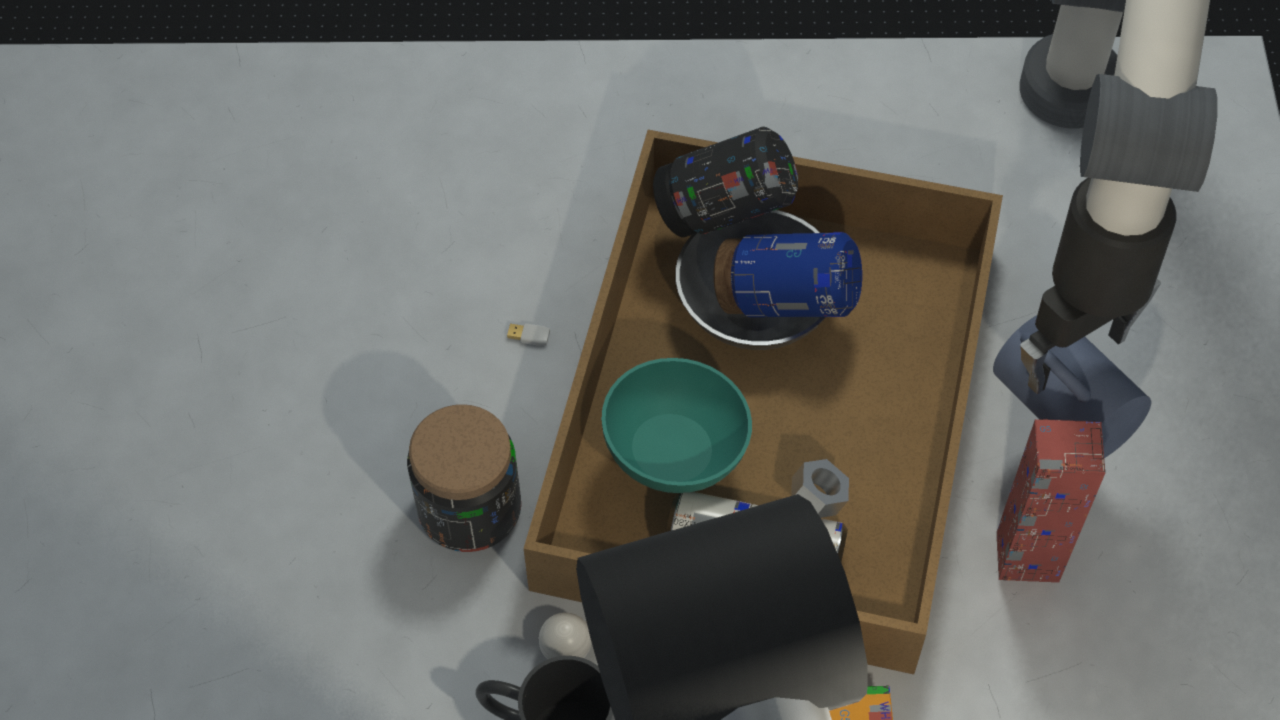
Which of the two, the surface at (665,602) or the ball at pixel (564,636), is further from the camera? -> ball at pixel (564,636)
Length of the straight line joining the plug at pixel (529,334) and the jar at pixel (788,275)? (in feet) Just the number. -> 0.8
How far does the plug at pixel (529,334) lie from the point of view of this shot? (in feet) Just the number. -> 5.3
